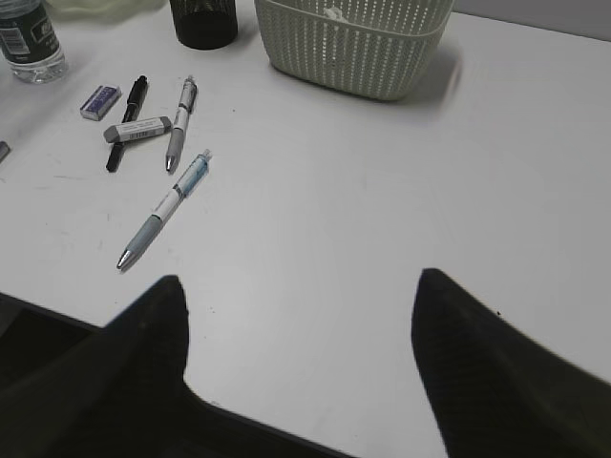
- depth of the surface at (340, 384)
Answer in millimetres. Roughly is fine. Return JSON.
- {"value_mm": 324}
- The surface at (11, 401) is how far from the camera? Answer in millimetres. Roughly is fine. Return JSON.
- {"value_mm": 68}
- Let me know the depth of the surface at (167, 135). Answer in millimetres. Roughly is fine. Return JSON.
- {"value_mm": 474}
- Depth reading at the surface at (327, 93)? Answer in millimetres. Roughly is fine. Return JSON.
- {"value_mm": 527}
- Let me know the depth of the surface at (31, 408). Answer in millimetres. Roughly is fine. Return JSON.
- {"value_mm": 66}
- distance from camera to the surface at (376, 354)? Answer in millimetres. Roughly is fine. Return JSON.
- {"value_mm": 337}
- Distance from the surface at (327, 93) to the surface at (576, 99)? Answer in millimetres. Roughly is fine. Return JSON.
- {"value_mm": 277}
